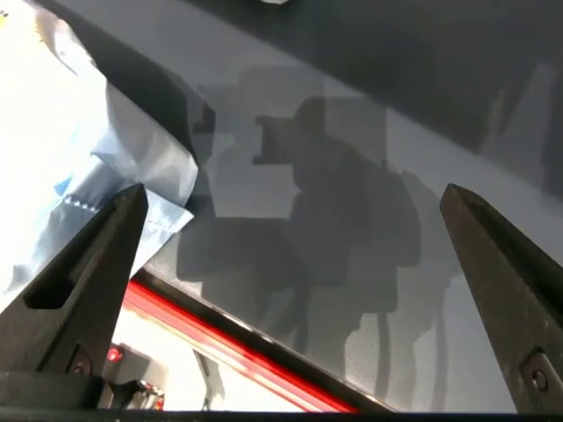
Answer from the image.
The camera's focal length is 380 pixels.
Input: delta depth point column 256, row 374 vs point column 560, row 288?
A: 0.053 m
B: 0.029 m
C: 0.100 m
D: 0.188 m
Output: C
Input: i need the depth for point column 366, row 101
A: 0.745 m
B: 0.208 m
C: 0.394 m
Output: B
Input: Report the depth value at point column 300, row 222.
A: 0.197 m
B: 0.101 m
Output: A
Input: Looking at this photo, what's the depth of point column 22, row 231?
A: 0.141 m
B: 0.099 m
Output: B
